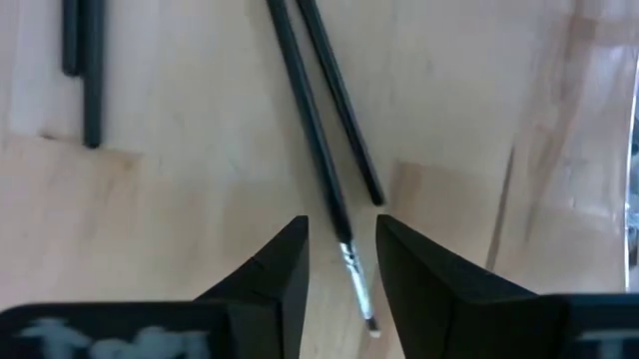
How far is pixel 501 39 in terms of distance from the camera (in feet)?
0.378

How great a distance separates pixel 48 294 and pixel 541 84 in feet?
0.625

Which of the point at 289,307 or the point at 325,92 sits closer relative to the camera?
the point at 289,307

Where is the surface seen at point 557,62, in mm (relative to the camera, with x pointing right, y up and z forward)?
(89, 43, 118)

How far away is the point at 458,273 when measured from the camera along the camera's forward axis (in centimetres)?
6.7

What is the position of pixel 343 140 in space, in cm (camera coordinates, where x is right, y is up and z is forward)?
(0.9, 1.3, 11.4)

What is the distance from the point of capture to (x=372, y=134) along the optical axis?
0.115 m

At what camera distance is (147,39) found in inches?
4.13

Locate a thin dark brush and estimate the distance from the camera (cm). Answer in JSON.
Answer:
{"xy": [319, 150], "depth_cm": 11.1}

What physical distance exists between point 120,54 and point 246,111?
0.145 feet

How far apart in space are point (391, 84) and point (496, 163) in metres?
0.049

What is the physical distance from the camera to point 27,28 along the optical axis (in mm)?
101

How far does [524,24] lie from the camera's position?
0.116 m

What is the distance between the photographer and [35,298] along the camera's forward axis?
11.0cm

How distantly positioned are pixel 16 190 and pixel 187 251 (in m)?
0.058

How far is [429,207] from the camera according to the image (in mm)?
119

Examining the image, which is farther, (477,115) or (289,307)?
(477,115)

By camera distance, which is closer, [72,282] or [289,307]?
[289,307]
